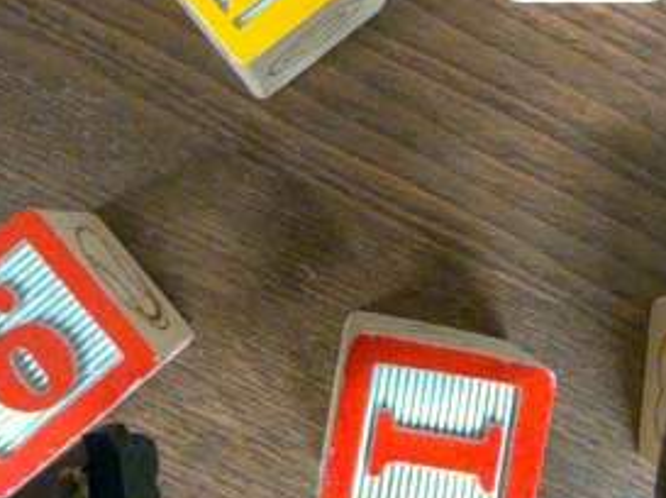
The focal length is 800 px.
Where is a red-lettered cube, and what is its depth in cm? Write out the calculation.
Location: (440, 413)
Opposite edges: (330, 426), (542, 462)
Span in the image = sqrt((542 - 330)**2 + (462 - 426)**2) = 215 px
Real span ~ 3.1 cm
Depth = focal length * real span / span in the image = 800 * 3.1 / 215 = 11.5 cm
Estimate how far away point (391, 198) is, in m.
0.146
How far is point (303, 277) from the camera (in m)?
0.144
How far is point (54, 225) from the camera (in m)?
0.115
